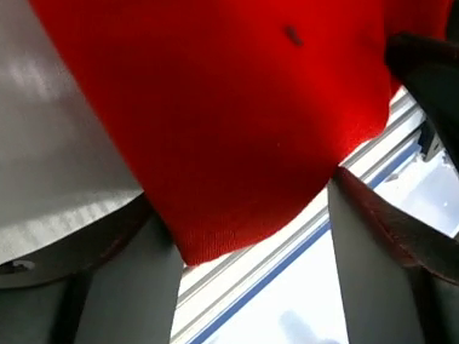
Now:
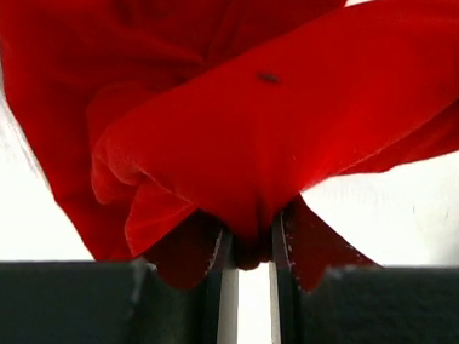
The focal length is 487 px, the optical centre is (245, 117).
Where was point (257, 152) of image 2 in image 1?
moved
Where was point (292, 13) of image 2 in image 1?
out of view
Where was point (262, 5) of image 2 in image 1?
out of view
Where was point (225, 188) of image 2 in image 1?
moved
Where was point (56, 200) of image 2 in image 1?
out of view
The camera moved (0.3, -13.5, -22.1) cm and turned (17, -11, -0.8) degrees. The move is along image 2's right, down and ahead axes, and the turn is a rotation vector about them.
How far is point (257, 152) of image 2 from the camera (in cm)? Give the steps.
Match in image 1: it moved, so can't triangulate
Depth ≈ 11.3 cm
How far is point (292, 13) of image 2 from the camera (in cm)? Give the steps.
Match in image 1: out of view, so can't triangulate
Depth ≈ 22.8 cm
